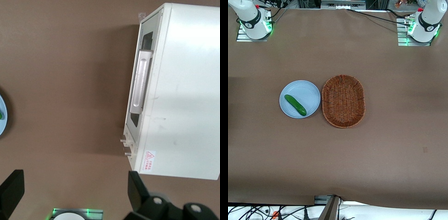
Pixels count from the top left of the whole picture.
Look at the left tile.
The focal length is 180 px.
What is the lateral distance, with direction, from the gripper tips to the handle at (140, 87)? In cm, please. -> Right by 11.1 cm.
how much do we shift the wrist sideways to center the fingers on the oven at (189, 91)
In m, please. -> Right by 0.206 m.
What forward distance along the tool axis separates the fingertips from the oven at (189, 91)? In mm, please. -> About 205 mm.
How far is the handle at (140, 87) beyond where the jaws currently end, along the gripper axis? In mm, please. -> About 222 mm.
